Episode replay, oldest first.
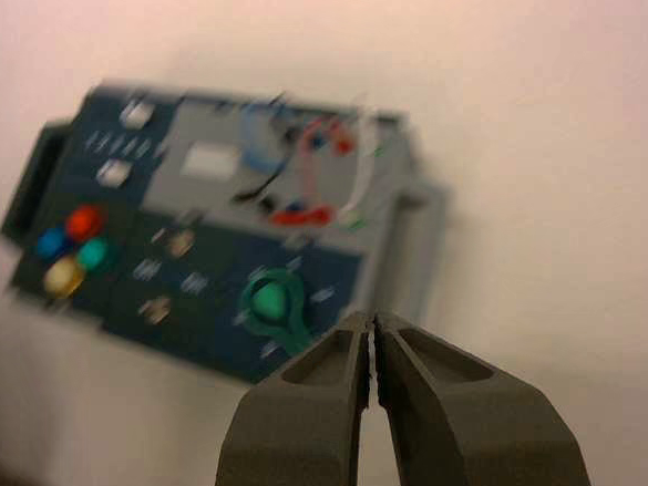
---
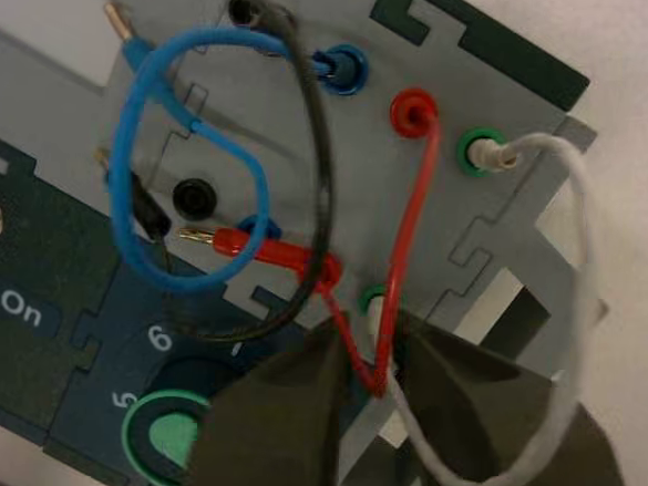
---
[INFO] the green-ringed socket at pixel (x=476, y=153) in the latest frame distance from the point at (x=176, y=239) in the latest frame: 4 in
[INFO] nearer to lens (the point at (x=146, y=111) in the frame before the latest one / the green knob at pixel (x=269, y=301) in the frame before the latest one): the green knob at pixel (x=269, y=301) in the frame before the latest one
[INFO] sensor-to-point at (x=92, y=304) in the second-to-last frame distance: 15 in
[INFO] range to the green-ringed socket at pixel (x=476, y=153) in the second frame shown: 5 in
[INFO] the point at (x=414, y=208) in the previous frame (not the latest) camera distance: 13 in
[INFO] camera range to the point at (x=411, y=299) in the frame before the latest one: 12 in
